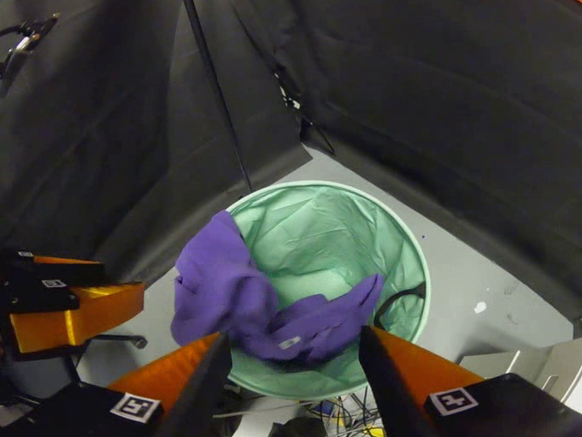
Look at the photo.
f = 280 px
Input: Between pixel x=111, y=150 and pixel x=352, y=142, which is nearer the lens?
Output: pixel x=111, y=150
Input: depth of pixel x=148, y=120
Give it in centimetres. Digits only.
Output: 70.8
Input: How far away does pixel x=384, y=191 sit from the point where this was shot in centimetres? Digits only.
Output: 100.8
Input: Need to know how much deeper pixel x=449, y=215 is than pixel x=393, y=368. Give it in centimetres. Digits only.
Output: 77.4
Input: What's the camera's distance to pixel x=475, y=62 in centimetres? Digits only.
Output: 41.6
